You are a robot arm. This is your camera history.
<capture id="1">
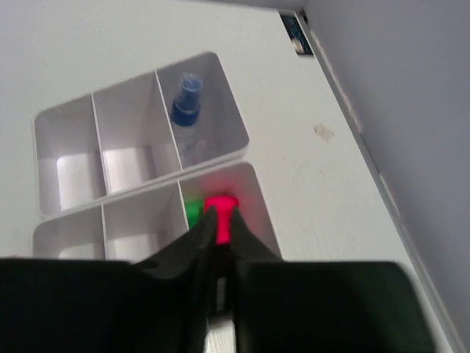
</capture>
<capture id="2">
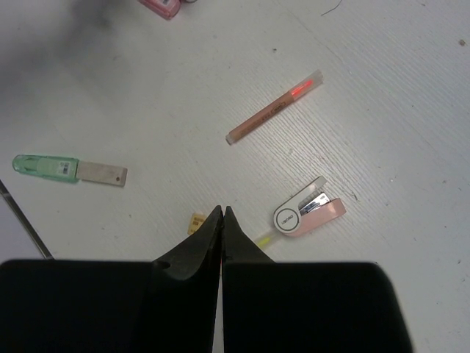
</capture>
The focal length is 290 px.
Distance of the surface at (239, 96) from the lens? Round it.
It's roughly 31 cm from the lens.
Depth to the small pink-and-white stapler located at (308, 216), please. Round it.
Roughly 27 cm from the viewpoint.
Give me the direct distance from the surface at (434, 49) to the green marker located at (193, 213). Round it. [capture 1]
About 35 cm.
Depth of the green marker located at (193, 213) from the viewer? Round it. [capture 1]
It's 22 cm away.
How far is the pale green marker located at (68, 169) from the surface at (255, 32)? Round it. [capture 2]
It comes to 26 cm.
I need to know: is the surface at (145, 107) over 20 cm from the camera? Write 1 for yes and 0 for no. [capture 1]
1
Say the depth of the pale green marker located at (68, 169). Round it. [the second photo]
It's roughly 32 cm from the lens.
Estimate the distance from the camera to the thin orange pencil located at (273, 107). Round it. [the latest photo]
Around 30 cm.
